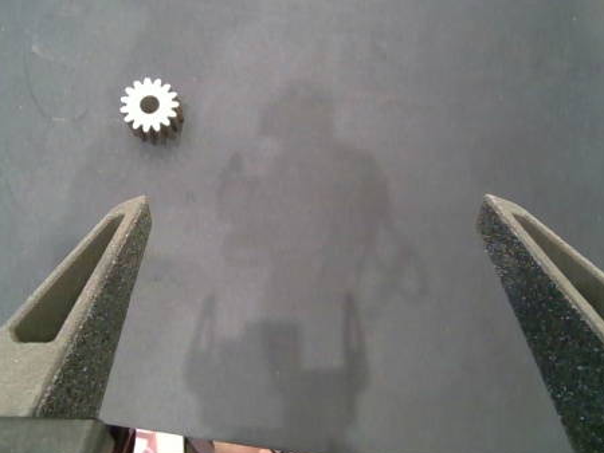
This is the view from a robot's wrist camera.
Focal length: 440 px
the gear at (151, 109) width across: 40 mm.
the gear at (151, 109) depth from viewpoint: 329 mm.
